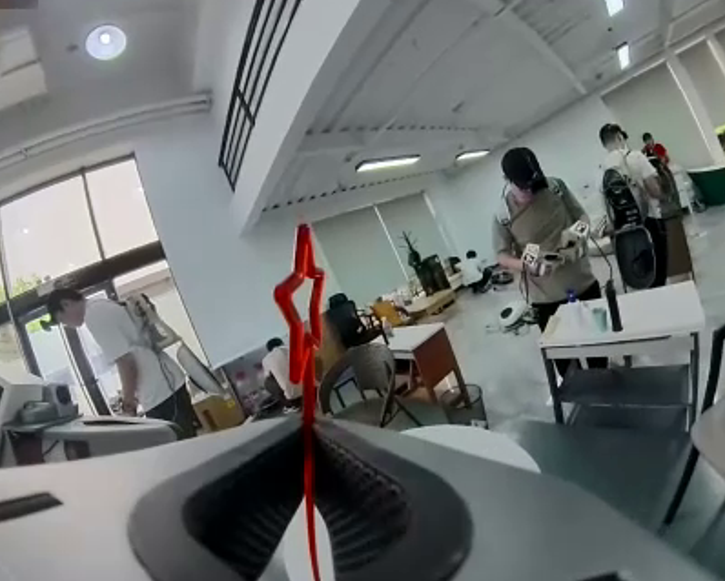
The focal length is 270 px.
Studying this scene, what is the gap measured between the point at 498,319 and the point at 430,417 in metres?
2.453

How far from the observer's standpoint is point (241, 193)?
3354 mm

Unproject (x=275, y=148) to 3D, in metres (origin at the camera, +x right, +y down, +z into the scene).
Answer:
(-0.755, -1.301, 2.241)

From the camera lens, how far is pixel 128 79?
241.8 cm

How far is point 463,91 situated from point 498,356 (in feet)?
10.304

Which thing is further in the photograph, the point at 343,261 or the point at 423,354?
the point at 343,261

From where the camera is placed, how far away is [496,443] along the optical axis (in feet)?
1.840

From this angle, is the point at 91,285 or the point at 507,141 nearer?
the point at 91,285

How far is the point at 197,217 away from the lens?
12.023ft

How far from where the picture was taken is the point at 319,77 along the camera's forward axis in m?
1.536

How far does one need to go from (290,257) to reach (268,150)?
2.243m

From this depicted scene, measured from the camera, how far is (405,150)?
4.102 meters

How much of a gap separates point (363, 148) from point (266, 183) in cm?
124.4

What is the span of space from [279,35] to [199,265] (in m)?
3.134

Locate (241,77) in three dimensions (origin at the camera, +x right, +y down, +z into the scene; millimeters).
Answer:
(-1273, -2412, 2410)

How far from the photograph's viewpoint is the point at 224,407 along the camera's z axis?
9.354 ft

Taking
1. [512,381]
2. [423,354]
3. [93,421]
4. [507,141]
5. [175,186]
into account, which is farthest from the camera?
[507,141]

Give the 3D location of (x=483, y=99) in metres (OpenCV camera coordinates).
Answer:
(1.788, -2.643, 3.337)

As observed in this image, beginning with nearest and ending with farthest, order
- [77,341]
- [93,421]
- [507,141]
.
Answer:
[93,421] → [77,341] → [507,141]

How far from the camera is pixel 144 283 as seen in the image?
3.325m

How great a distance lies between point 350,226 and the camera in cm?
525.9

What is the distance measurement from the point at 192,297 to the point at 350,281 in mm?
2734

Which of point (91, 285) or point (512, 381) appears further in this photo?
point (91, 285)
